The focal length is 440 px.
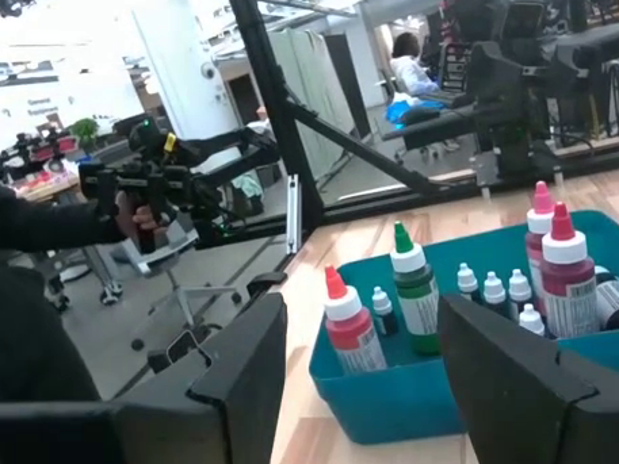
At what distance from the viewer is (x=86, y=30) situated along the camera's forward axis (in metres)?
4.271

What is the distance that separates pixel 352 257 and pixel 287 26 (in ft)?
15.240

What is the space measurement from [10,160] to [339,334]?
13.598 ft

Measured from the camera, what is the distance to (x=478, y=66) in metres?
0.524

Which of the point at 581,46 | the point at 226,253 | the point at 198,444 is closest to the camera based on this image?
the point at 198,444

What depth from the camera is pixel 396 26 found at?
4.170 m

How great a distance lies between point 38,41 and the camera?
4.154 meters

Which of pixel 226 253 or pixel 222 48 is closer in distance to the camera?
pixel 226 253

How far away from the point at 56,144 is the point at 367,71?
2.965 metres

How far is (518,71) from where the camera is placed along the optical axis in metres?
0.487

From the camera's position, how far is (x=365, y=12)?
4240 mm

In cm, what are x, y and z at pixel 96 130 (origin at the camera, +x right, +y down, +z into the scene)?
(-182.2, -87.1, 382.4)

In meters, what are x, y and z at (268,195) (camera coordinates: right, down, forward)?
(-0.427, -0.388, 4.717)

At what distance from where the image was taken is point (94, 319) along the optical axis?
3.160 m

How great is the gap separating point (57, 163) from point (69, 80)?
113.0 cm

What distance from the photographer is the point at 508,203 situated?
645 mm

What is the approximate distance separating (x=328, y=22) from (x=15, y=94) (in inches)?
121.13

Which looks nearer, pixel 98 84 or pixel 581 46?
pixel 581 46

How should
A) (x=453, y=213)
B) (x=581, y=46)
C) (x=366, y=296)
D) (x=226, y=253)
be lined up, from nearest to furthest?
(x=366, y=296), (x=581, y=46), (x=453, y=213), (x=226, y=253)

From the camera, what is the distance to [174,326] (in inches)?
103.47

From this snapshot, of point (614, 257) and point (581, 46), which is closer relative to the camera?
point (614, 257)

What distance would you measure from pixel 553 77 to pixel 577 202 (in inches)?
6.73

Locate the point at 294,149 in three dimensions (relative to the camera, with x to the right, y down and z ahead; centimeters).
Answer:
(-2.6, -14.7, 78.7)
